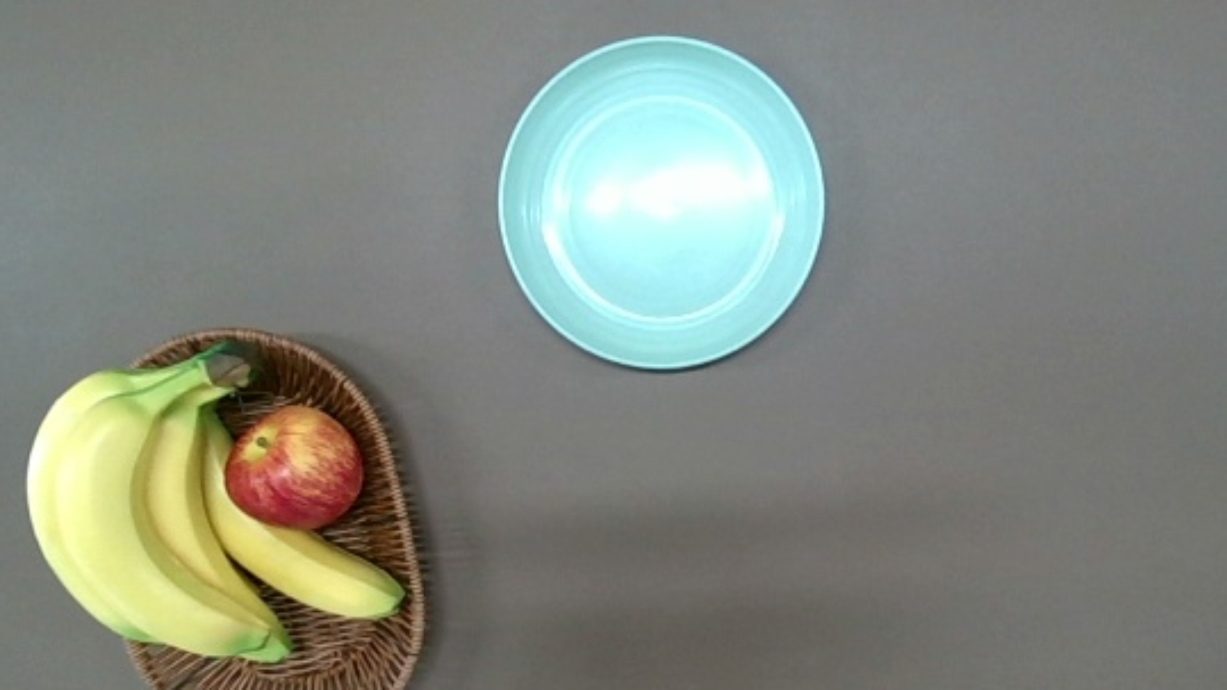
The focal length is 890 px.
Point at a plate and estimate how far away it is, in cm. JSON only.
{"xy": [661, 194], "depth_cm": 55.1}
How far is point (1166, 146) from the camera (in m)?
0.539
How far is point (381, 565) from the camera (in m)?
0.585
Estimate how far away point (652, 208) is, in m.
0.552
